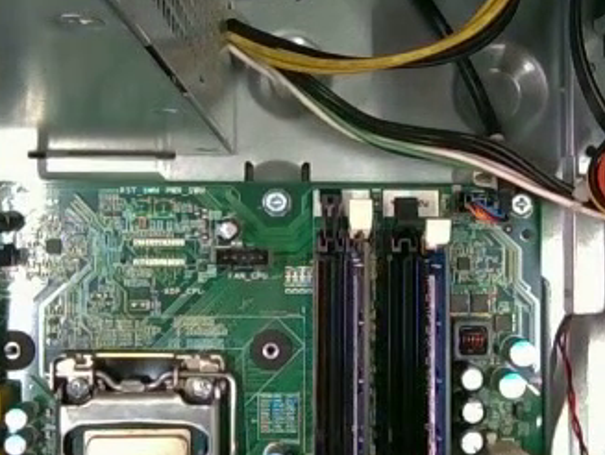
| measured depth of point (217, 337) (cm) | 21.7 |
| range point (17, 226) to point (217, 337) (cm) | 6.7 |
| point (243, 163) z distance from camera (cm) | 22.7 |
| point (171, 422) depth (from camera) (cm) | 21.1 |
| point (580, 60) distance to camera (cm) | 15.9 |
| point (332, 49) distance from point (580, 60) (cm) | 8.9 |
